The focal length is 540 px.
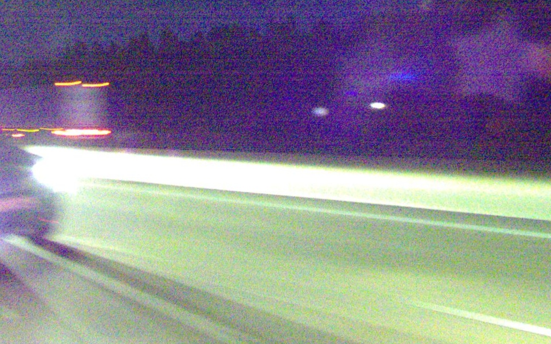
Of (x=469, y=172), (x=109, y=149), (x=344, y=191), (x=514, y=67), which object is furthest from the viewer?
(x=514, y=67)

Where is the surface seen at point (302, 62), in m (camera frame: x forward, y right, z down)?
(40.00, 1.92, -7.83)

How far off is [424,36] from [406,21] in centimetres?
244

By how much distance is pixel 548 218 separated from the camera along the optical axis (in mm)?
8427

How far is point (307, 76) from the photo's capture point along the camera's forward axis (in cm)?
3912

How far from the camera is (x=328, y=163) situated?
34.8 feet

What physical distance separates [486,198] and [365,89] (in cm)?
2998

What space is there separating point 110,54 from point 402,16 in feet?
124

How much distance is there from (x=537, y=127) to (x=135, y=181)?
26.3 m

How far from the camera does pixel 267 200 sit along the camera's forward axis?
10232 millimetres

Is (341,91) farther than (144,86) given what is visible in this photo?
No

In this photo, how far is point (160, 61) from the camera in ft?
176

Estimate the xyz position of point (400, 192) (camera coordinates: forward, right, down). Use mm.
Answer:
(9749, 2108, 312)

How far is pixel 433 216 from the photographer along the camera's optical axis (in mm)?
8688

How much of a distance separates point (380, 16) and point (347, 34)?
144 inches

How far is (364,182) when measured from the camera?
1017cm

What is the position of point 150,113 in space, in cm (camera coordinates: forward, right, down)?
(4814, -1130, -509)

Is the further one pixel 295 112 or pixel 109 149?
pixel 295 112

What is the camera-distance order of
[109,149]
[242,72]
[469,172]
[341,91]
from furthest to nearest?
1. [242,72]
2. [341,91]
3. [109,149]
4. [469,172]

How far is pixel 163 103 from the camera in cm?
4786

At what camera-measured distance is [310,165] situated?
35.4 feet

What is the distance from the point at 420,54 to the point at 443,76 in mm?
3676

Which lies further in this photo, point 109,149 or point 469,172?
point 109,149
